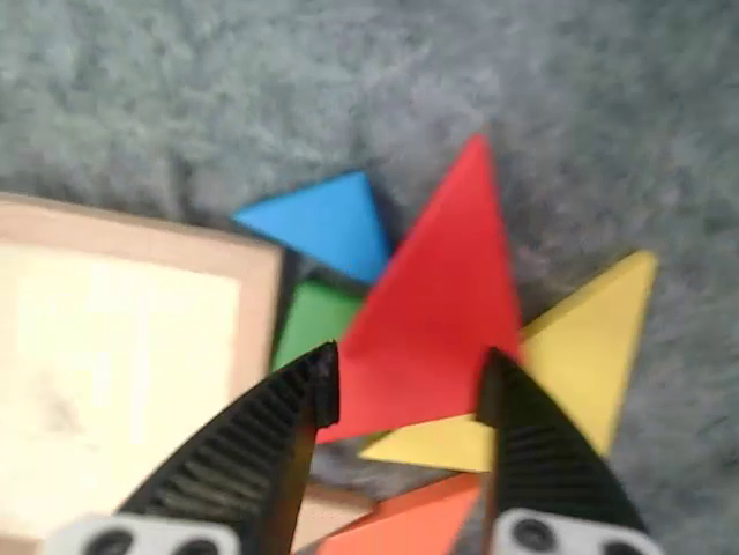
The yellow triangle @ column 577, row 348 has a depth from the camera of 14.7 centimeters.
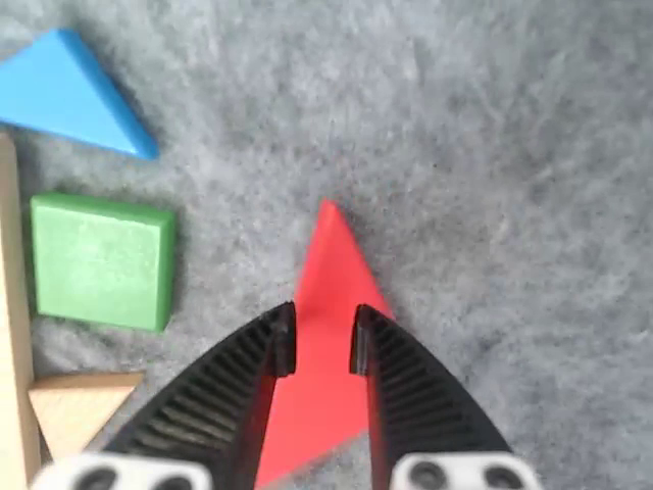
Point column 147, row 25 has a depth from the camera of 11.2 centimeters.
